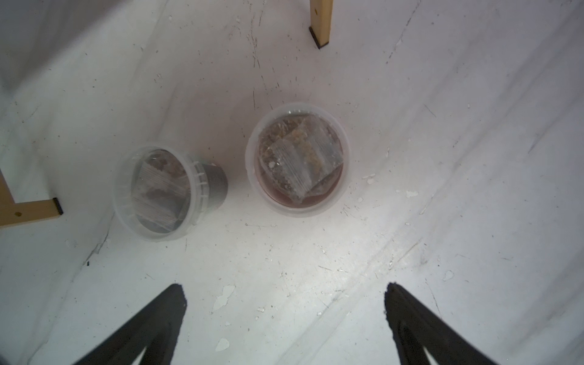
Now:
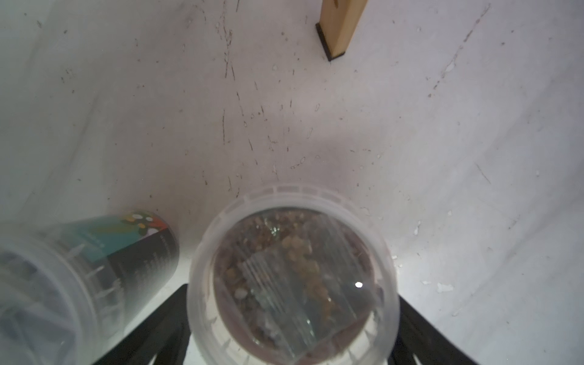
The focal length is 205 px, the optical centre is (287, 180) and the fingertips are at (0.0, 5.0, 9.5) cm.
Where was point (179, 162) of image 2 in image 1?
[226, 124]
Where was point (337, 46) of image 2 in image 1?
[322, 37]
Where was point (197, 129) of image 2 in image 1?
[237, 101]
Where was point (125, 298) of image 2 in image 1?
[208, 186]
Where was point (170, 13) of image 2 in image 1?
[219, 32]
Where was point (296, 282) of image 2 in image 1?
[300, 153]
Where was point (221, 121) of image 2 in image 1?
[252, 95]
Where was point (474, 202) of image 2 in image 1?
[426, 130]
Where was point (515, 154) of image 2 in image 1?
[450, 94]
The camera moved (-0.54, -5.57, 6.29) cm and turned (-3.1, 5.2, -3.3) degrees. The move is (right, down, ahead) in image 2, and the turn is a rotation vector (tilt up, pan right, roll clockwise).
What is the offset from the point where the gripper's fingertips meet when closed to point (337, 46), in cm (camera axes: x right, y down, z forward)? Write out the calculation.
Same point in image 1: (322, 37)
Lens distortion: small
With the camera's turn undone = (322, 37) rotated by (3.1, -5.2, 3.3) degrees = (313, 24)
Disparity in x = 313 - 337 = -24 px
Pixels from centre = 313 - 287 = 26 px
Depth = (focal length * move right - pixels from centre * move ahead) / disparity = (205 * (-0.54) - 26 * 6.29) / (-24) = (-110.7 - 163.54) / (-24) = -274.24 / (-24) = 11.4 cm
Right of the camera ~ 2.8 cm
Down from the camera ~ -6.9 cm
Offset = (right, down, depth) - fingertips = (2.8, -6.9, 11.4) - (0.0, 5.0, 9.5) = (2.8, -11.9, 1.9) cm
Between the fingers? no
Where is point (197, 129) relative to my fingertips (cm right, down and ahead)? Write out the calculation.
Same point in image 1: (237, 101)
Lens distortion: small, but non-square pixels can throw off triangulation
Depth ~ 12.9 cm
Right of the camera ~ -5.6 cm
Down from the camera ~ -3.0 cm
Offset = (right, down, depth) - fingertips = (-5.6, -3.0, 12.9) - (0.0, 5.0, 9.5) = (-5.6, -8.0, 3.4) cm
Between the fingers? no
